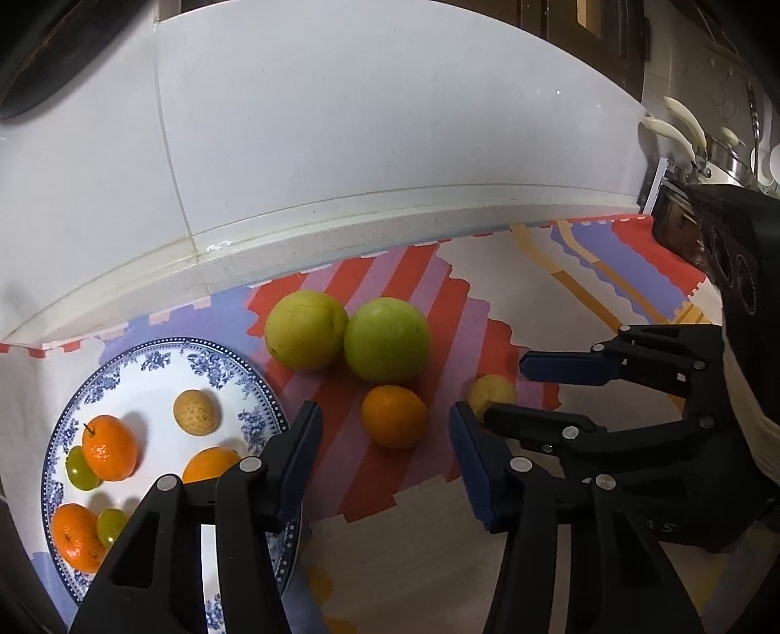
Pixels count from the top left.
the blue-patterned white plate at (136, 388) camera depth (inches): 6.2
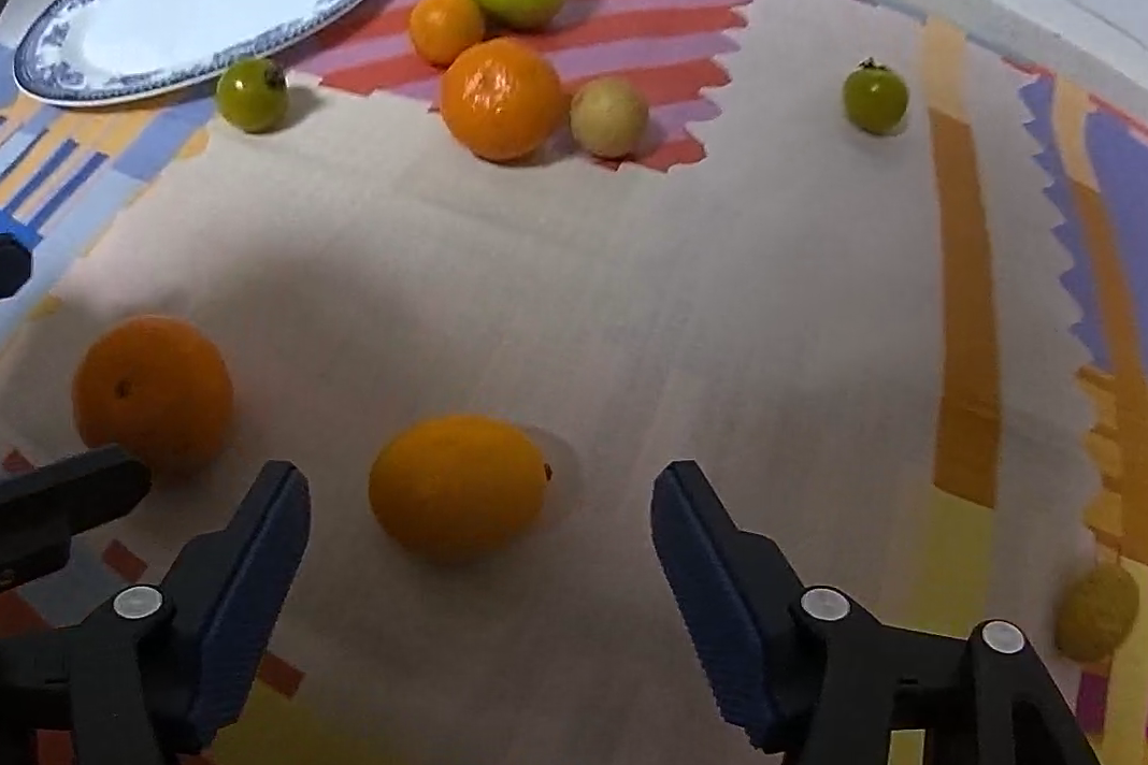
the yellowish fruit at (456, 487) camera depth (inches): 5.1
